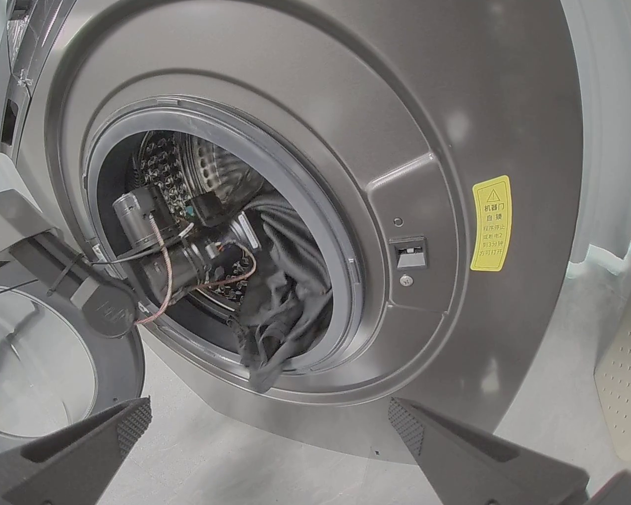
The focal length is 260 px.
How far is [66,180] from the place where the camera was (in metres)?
0.219

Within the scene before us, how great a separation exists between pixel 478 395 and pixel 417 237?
18.3 centimetres

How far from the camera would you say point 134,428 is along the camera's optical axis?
6.6 cm

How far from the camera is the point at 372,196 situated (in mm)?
145

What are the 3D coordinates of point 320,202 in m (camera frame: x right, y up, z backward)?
(0.004, 0.029, -0.149)

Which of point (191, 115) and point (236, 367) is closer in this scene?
point (191, 115)

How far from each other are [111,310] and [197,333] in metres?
0.158

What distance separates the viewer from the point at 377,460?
1.316 feet

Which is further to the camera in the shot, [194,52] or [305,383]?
[305,383]

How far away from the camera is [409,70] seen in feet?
0.324

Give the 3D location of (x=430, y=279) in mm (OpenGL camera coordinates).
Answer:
(74, -16, -161)

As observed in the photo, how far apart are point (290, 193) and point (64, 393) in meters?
0.485

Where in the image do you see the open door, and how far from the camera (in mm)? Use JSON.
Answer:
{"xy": [36, 366], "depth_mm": 224}

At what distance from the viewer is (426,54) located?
9.2cm

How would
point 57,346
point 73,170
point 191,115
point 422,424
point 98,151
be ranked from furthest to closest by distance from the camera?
point 57,346 > point 73,170 > point 98,151 > point 191,115 > point 422,424

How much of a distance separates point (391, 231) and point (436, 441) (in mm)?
112

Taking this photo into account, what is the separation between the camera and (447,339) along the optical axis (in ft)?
0.598

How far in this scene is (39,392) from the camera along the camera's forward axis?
0.750ft
